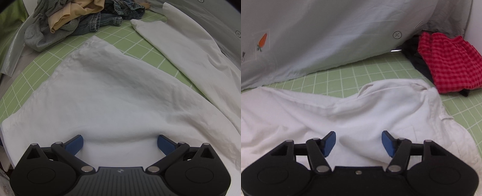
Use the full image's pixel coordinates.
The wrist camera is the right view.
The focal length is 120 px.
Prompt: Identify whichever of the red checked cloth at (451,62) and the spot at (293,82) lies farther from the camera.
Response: The spot at (293,82)

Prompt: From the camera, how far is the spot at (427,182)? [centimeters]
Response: 4.0 centimeters

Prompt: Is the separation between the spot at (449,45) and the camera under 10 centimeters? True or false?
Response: False

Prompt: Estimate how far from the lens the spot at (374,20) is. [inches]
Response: 10.6 inches

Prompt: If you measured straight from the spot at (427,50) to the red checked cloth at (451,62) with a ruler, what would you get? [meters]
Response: 0.077 meters

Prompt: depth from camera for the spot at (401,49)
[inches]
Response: 16.5 inches

